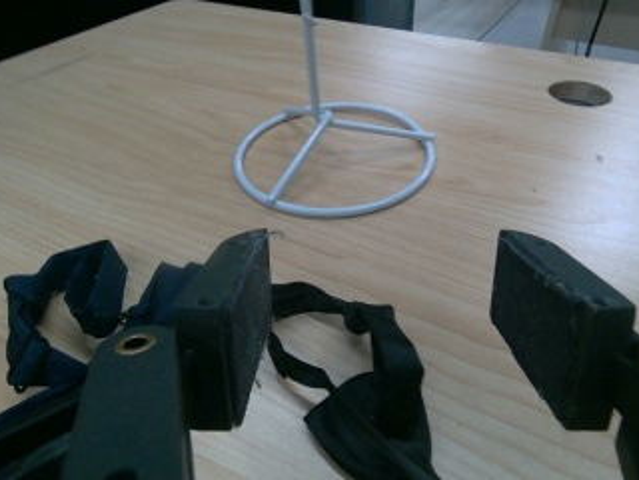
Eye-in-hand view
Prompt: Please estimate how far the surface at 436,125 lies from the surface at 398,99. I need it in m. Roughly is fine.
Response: 0.05 meters

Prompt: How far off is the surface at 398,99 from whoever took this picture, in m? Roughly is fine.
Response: 0.36 meters

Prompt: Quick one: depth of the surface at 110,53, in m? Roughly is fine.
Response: 0.48 meters

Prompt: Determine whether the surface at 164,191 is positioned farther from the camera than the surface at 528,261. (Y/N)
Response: Y

